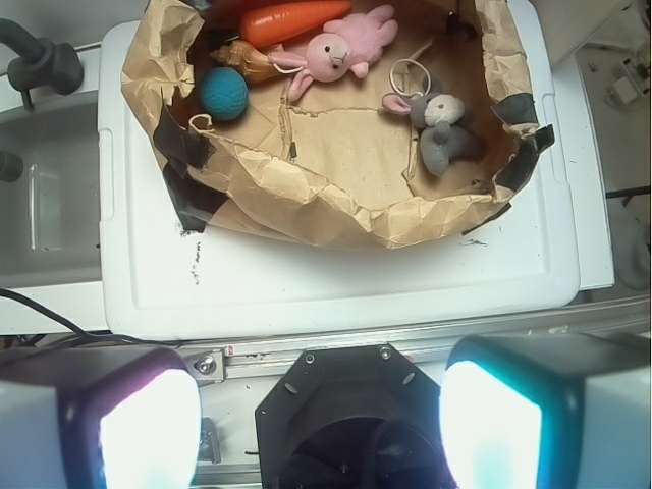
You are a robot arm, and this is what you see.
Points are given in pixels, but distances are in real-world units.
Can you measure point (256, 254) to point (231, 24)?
0.200 m
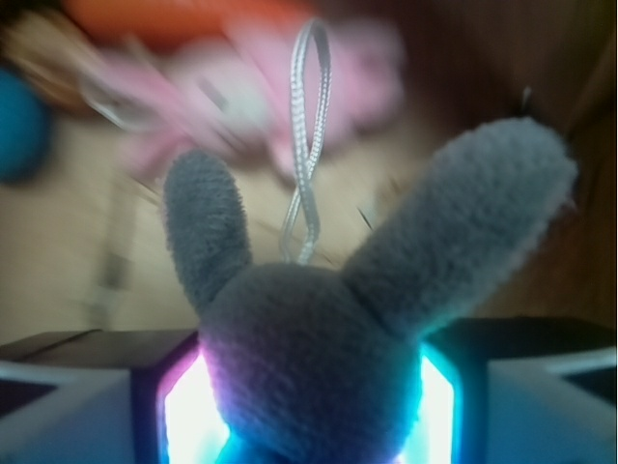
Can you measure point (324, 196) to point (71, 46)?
0.116 m
